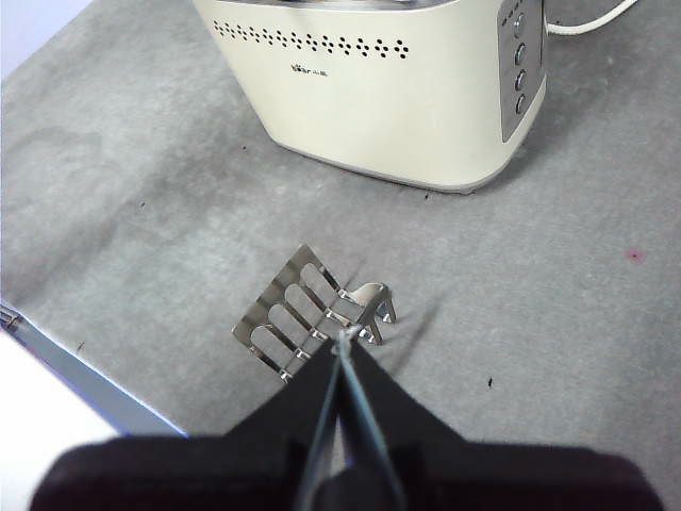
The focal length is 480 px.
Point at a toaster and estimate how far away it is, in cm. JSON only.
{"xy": [419, 93], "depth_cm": 30.6}
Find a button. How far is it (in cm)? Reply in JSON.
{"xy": [521, 50], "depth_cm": 31.1}
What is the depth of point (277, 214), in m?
0.443
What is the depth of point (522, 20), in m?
0.298
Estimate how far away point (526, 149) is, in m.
0.401
